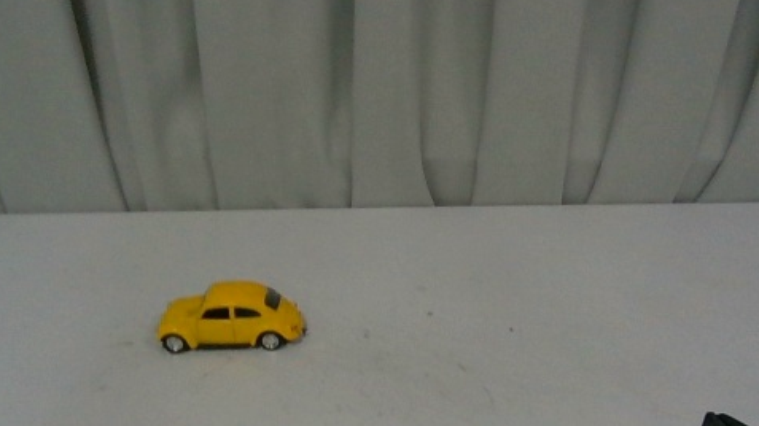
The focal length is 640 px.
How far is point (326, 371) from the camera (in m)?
0.504
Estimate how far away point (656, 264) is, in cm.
64.1
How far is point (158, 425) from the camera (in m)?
0.462
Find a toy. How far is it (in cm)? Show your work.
Position in the image: (239, 315)
Edge pixels: (162, 319), (300, 314)
Apparent size = √((300 - 162)² + (319 - 314)²) = 138 px
Physical size ≈ 10.8 cm
Distance from the camera = focal length · physical size / apparent size = 640 · 10.8 / 138 = 50.1 cm
